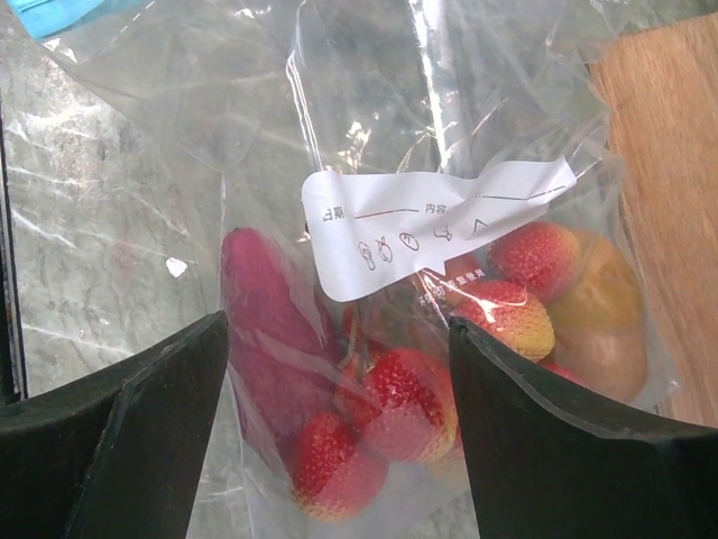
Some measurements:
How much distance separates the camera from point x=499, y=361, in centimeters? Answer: 10 cm.
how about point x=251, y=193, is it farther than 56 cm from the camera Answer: No.
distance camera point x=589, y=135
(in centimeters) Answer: 28 cm.
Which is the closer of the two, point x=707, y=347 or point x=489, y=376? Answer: Point x=489, y=376.
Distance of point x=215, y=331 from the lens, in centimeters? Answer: 14 cm.
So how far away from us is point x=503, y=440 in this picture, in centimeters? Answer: 9 cm.
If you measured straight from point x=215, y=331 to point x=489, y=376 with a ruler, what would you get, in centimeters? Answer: 8 cm.
